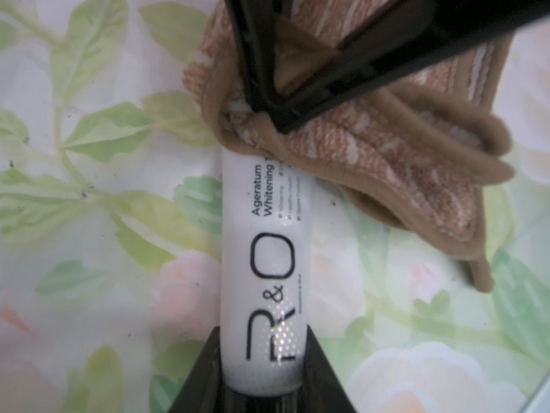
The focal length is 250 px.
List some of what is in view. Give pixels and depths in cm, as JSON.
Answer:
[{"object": "toothpaste tube", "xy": [261, 254], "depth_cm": 7.8}]

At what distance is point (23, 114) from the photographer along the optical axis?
0.099 meters

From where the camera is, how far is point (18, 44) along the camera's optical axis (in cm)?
10.1

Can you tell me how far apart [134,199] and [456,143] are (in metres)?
0.116

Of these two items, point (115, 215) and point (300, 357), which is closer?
point (300, 357)

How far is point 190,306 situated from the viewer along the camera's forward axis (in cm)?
9.6

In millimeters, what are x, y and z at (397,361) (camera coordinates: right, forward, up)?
(50, 103, -59)

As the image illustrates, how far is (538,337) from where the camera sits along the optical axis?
11.1cm

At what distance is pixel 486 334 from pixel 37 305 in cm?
18.4

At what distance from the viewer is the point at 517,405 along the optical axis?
0.106 metres

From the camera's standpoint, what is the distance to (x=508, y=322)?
4.33 inches

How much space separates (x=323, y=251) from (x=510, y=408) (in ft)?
0.322

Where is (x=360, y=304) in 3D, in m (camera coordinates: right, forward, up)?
(0.035, 0.104, -0.038)

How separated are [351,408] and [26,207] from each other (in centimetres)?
13.2

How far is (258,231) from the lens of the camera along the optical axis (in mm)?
80

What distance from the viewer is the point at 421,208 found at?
0.080 m

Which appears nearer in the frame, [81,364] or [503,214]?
[81,364]

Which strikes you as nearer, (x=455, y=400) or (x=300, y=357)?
(x=300, y=357)
